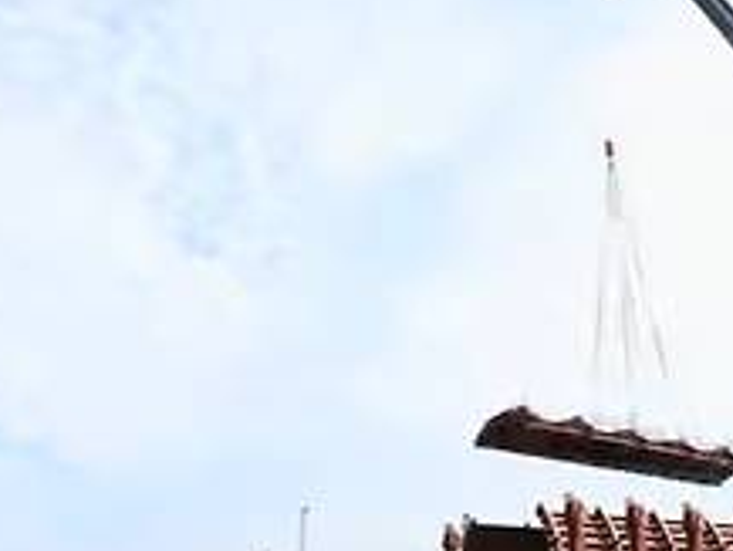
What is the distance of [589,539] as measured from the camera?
22.5 metres

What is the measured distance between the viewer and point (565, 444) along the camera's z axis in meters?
22.9

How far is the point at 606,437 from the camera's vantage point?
2291 cm

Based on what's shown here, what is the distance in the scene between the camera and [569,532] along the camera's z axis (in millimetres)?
22356

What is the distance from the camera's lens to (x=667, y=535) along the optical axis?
2346cm

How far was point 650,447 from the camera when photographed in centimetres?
2371
